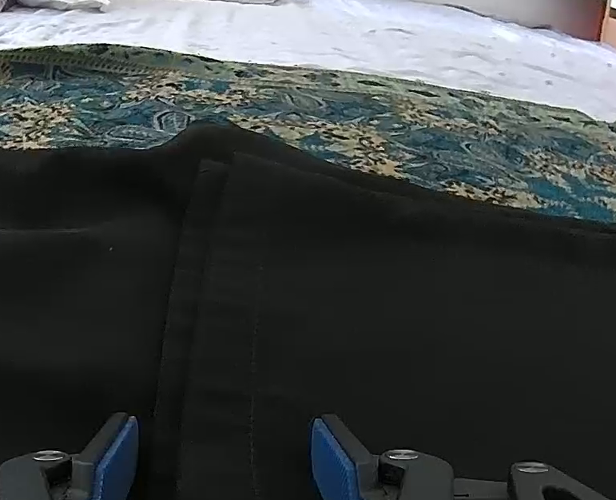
1. Distance of the spot at <335, 125> from the lens (m)? Digits only.
0.458
2. What's the distance from my viewpoint to the spot at <200, 426> (m)? Digits only.
0.156
3. Which is farther away in this picture, the spot at <124, 224> or the spot at <405, 110>?
spot at <405, 110>
4. From the camera, how far is the spot at <420, 336> (m)? Digits only.
0.200
5. distance the spot at <420, 336> and the spot at <160, 67>
[m] Digits only.
0.426
6. What's the spatial distance between the spot at <200, 426> and the spot at <405, 110> (m)? Digits only.
0.425
7. Depth reading at the spot at <160, 67> (m)? Digits only.
0.533
